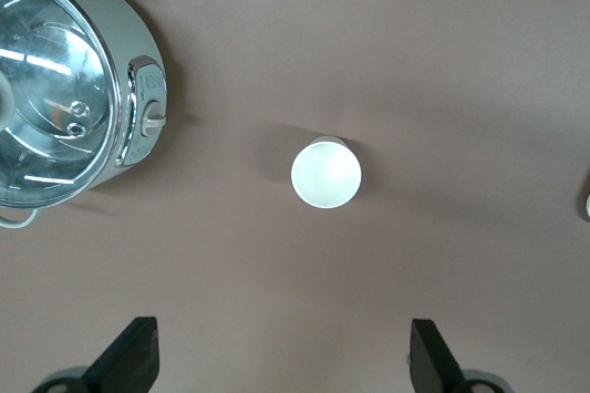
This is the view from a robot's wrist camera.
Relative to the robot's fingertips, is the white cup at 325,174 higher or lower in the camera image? higher
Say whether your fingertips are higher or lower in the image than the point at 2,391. higher
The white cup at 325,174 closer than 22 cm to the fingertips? no
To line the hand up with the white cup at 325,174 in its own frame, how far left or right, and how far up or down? right: 2.6 cm; up: 4.0 cm
